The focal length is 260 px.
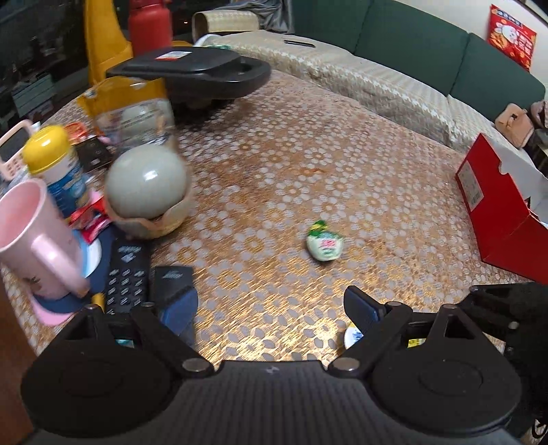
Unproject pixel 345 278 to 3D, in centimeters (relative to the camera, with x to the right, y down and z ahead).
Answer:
(7.4, 5.0, 24.5)

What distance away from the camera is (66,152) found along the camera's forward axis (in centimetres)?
19.4

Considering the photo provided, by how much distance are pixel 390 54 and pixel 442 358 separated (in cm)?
165.9

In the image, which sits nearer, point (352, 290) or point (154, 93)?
point (352, 290)

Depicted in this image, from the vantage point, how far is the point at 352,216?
0.298 m

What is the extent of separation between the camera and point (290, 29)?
50.50 inches

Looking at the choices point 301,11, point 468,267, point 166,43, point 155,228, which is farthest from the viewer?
point 301,11

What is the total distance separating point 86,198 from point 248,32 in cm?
152.0

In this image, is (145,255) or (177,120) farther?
(177,120)

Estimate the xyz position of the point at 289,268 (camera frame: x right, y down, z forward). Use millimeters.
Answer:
(17, 38, 246)

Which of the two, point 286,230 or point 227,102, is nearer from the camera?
point 286,230

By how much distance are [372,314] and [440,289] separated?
0.694ft

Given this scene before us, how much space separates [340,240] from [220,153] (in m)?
0.204

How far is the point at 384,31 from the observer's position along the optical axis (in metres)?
1.075

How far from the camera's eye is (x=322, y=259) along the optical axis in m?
0.245

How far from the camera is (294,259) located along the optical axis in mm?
253

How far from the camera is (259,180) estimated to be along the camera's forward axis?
31.8 centimetres

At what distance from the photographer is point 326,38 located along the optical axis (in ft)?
4.141

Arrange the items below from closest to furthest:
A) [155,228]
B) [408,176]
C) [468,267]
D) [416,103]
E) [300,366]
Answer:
1. [300,366]
2. [155,228]
3. [468,267]
4. [408,176]
5. [416,103]

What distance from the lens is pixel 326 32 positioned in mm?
1238

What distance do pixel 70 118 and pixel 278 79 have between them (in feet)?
1.658

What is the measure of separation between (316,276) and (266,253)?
0.054 meters

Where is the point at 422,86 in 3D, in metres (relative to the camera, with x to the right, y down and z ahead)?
(0.793, -0.752, 1.028)
